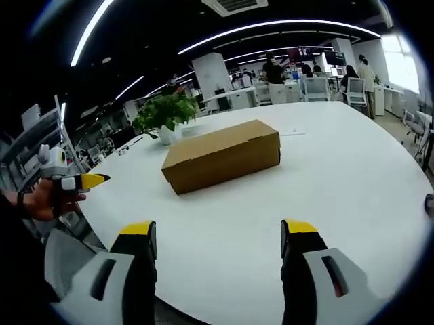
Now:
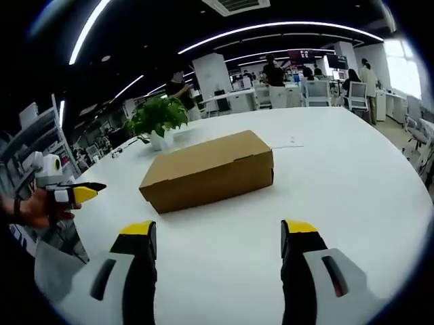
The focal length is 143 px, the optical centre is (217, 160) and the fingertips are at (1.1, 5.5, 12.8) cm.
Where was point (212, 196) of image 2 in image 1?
[225, 175]
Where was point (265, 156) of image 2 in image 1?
[272, 137]
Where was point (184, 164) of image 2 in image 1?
[202, 147]
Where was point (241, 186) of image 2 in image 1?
[251, 166]
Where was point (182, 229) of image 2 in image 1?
[198, 207]
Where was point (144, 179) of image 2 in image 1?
[165, 161]
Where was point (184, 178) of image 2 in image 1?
[204, 157]
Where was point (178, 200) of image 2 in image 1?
[197, 180]
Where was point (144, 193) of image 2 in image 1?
[166, 174]
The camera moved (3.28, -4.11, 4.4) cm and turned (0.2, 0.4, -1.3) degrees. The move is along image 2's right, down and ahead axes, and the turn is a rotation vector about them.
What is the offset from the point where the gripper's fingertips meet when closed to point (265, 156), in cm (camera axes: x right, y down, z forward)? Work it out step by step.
Match in image 1: (272, 137)
Lens distortion: too large to triangulate
Depth ~ 27.3 cm
Right of the camera ~ 9.4 cm
Down from the camera ~ -0.7 cm
Offset = (right, down, depth) - fingertips = (9.4, -0.7, 27.3) - (1.1, 5.5, 12.8) = (8.3, -6.2, 14.5) cm
Would the fingertips close on that exact spot? no
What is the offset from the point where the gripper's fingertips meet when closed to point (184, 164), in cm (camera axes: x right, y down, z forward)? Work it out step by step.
Match in image 1: (202, 147)
Lens distortion: small
With the camera's turn undone = (202, 147) rotated by (-0.2, -0.4, 1.3) degrees = (201, 147)
Parallax in x = 201 - 184 = 17 px
Pixels from centre = 201 - 217 = -16 px
Depth = (focal length * move right - pixels from centre * move ahead) / parallax = (143 * 3.28 - (-16) * 4.4) / 17 = (469.04 - (-70.4)) / 17 = 539.44 / 17 = 31.7 cm
Right of the camera ~ -7.6 cm
Down from the camera ~ 1.1 cm
Offset = (right, down, depth) - fingertips = (-7.6, 1.1, 31.7) - (1.1, 5.5, 12.8) = (-8.7, -4.4, 18.9) cm
Would the fingertips close on that exact spot? no
